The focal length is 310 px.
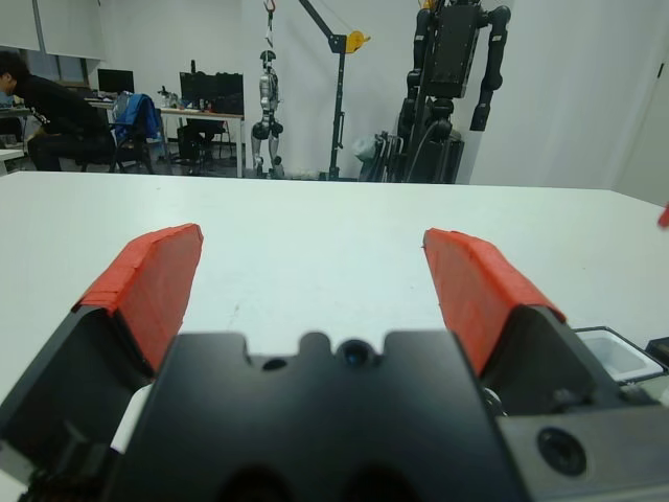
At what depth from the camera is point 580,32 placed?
171.9 cm

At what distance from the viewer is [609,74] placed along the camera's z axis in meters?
1.806

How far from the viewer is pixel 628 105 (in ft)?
6.147
